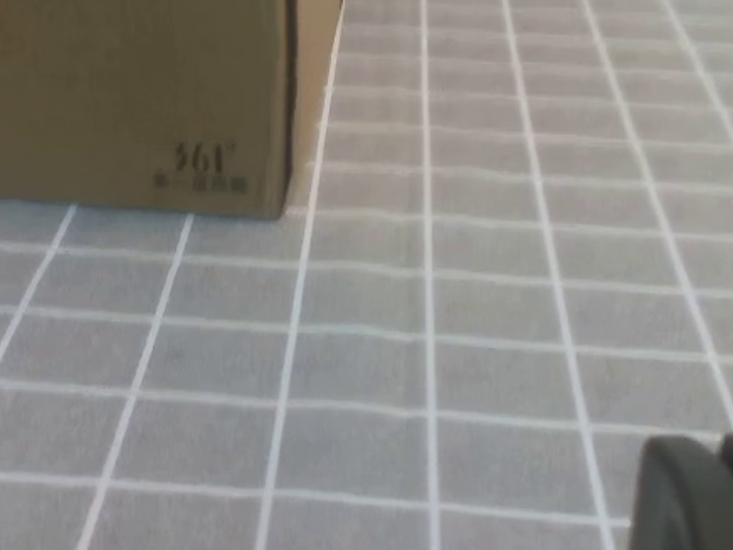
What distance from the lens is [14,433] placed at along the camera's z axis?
304mm

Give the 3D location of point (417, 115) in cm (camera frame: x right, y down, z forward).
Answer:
(2.4, -7.7, 49.2)

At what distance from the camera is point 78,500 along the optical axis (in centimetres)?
28.5

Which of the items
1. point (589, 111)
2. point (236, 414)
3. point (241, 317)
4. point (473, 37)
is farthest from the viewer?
point (473, 37)

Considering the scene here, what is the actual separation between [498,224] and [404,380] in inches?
4.22

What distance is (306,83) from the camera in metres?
0.416

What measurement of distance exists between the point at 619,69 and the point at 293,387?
0.302m

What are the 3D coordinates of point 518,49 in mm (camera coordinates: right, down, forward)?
(82, -121, 559)

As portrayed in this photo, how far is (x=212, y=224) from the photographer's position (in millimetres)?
405

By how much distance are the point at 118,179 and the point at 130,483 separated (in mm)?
151

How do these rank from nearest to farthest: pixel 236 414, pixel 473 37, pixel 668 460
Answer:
pixel 668 460
pixel 236 414
pixel 473 37

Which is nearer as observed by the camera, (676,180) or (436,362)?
(436,362)

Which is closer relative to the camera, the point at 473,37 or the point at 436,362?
the point at 436,362

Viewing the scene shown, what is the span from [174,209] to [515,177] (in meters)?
0.149

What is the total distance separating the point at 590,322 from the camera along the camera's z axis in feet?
1.207

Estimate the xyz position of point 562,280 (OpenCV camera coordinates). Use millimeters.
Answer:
(74, 2, 389)

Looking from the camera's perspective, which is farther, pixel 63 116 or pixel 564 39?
pixel 564 39

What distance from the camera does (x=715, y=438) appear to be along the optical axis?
1.062ft

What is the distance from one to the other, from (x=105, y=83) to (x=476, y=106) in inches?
7.77

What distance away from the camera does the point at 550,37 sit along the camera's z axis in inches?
22.56

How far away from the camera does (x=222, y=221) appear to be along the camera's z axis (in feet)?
1.337

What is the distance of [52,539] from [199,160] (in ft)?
0.555

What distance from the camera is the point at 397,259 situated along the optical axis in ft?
1.287
